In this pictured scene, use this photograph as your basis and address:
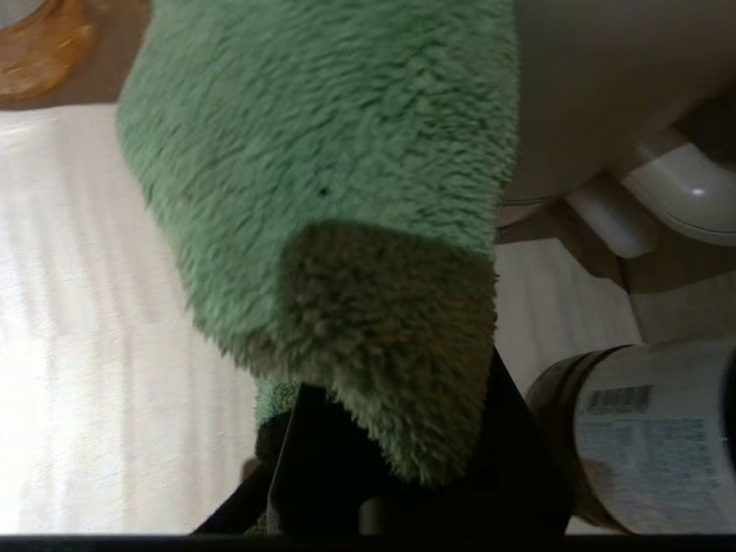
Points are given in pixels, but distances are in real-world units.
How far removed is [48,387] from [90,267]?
45 millimetres

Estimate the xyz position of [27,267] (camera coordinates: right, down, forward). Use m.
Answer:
(-0.124, -0.003, 0.175)

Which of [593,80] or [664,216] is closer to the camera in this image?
[593,80]

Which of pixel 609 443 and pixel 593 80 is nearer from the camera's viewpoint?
pixel 593 80

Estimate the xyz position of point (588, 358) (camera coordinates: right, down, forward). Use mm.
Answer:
(76, 29, 173)

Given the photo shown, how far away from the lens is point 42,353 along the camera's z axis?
0.168m

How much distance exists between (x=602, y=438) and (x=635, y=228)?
0.079 metres

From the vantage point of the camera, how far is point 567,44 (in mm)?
107

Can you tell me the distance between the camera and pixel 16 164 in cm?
18.4

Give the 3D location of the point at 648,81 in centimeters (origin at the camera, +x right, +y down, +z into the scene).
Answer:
(6.6, -4.6, 11.7)

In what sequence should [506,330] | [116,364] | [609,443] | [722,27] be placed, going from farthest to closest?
[506,330], [116,364], [609,443], [722,27]

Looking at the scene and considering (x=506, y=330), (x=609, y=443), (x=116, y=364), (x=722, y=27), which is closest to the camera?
(x=722, y=27)

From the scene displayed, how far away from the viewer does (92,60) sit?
0.203 metres

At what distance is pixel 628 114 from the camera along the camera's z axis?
0.131 m

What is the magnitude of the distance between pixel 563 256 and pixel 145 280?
0.584 feet

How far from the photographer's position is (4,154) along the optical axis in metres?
0.183

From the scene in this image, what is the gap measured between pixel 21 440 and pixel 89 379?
2.7 cm

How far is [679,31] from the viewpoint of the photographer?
10.3 centimetres

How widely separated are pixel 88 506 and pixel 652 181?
0.698 ft

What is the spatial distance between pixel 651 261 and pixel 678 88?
10.2 cm

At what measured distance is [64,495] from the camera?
0.158 metres

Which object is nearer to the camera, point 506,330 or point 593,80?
point 593,80

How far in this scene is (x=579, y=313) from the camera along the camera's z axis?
0.217 m
